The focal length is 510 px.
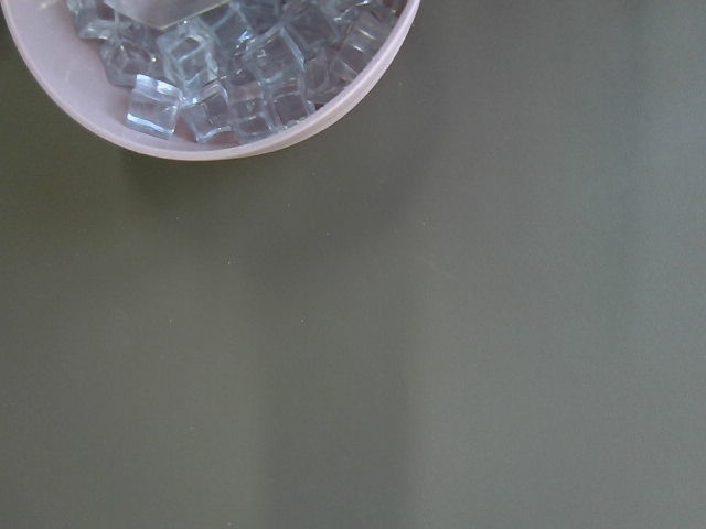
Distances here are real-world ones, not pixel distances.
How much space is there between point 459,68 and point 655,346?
0.597ft

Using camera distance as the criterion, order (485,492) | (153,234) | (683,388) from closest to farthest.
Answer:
(683,388) → (485,492) → (153,234)

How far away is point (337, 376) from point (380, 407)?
31 mm

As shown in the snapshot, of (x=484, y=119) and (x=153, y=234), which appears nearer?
(x=484, y=119)

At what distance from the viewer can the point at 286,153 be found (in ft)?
0.992

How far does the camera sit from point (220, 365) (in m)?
0.317

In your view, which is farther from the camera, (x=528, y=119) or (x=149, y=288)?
(x=149, y=288)

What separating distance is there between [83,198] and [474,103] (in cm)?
25.1

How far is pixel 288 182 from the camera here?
0.303m

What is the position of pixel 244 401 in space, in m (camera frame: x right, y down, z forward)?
(-0.068, 0.086, 0.315)

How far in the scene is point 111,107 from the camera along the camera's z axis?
256mm

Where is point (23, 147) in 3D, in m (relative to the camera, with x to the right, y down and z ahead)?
(-0.220, -0.077, 0.338)

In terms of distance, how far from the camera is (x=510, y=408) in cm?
28.4

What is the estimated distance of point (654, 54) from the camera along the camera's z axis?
262 millimetres

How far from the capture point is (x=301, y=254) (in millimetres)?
303

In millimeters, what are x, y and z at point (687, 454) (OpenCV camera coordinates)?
(175, 101, 267)

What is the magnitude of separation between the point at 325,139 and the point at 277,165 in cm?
3.3

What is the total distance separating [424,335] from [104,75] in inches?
8.76

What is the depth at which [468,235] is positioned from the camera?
284mm

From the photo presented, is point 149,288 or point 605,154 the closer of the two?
point 605,154

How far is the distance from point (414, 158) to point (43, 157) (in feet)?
0.797

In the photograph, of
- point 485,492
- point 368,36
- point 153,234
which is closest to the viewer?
point 368,36

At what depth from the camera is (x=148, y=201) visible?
32.1 centimetres
